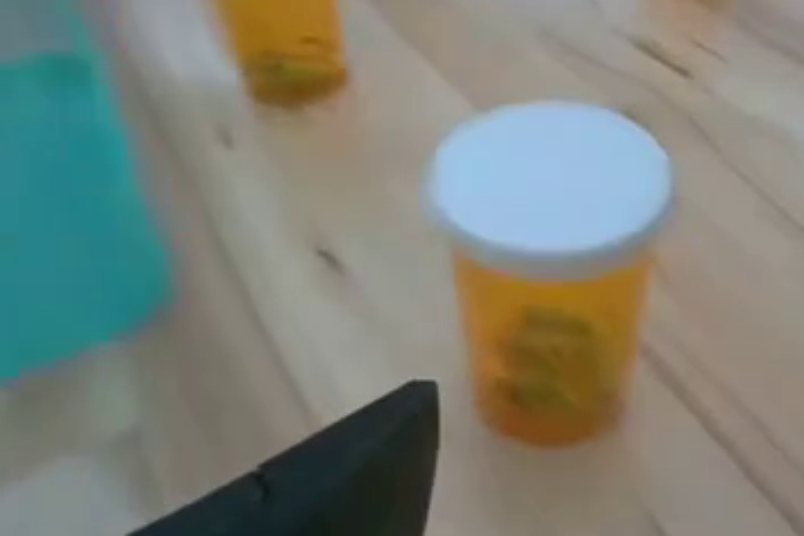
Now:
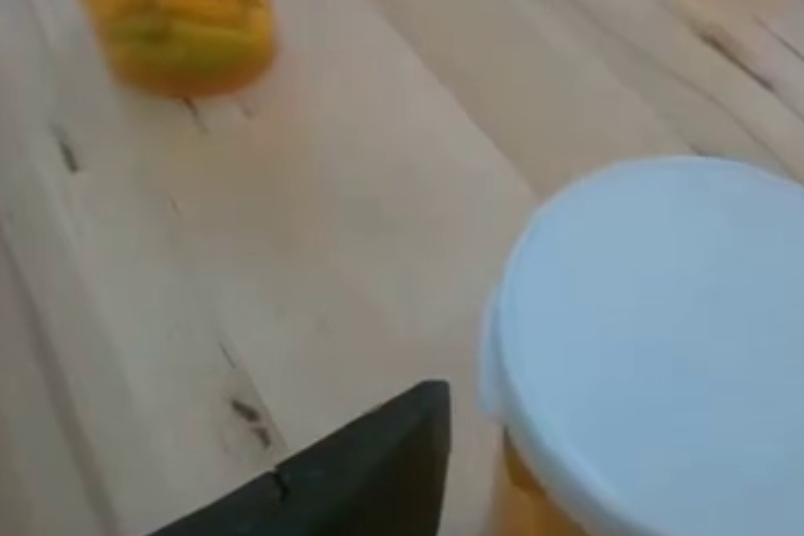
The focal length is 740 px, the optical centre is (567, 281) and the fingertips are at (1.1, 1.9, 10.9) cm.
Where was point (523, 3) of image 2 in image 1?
[514, 38]
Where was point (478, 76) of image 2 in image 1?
[479, 81]
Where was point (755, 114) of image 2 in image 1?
[672, 91]
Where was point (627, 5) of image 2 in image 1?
[588, 33]
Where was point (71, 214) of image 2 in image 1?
[229, 171]
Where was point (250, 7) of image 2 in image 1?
[330, 51]
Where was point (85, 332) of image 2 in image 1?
[238, 224]
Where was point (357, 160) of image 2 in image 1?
[398, 131]
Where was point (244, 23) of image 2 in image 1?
[326, 61]
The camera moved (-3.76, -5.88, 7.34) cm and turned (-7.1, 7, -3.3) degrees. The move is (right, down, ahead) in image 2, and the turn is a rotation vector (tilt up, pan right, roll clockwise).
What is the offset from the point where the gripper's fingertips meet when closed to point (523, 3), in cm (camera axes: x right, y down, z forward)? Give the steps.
In image 1: (514, 38)
Lens distortion: small
Corrected for the turn = (514, 38) rotated by (7.1, -7, 3.3) degrees = (435, -79)
Shift in x = 435 - 523 = -88 px
Pixels from centre = 435 - 567 = -132 px
Depth = (focal length · move right - pixels from centre · move ahead) / shift = (740 · (-3.76) - (-132) · 7.34) / (-88) = (-2782.4 - (-968.88)) / (-88) = -1813.52 / (-88) = 20.6 cm
Right of the camera = (x - centre x) · depth / focal length = (523 - 567) · 20.6 / 740 = -1.2 cm
Down from the camera = (y - centre y) · depth / focal length = (3 - 281) · 20.6 / 740 = -7.7 cm
From the fingertips = (right, down, depth) - fingertips = (-1.2, -7.7, 20.6) - (1.1, 1.9, 10.9) = (-2.3, -9.6, 9.7) cm
Between the fingers? no
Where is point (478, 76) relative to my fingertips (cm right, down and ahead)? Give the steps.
In image 1: (479, 81)
Lens distortion: small
Corrected for the turn = (479, 81) rotated by (7.1, -7, 3.3) degrees = (395, -35)
Shift in y = -35 - 76 = -111 px
Pixels from centre = -35 - 281 = -316 px
Depth = (focal length · move down - pixels from centre · move ahead) / shift = (740 · (-5.88) - (-316) · 7.34) / (-111) = (-4351.2 - (-2319.44)) / (-111) = -2031.76 / (-111) = 18.3 cm
Right of the camera = (x - centre x) · depth / focal length = (478 - 567) · 18.3 / 740 = -2.2 cm
Down from the camera = (y - centre y) · depth / focal length = (76 - 281) · 18.3 / 740 = -5.1 cm
From the fingertips = (right, down, depth) - fingertips = (-2.2, -5.1, 18.3) - (1.1, 1.9, 10.9) = (-3.3, -7.0, 7.4) cm
Between the fingers? no
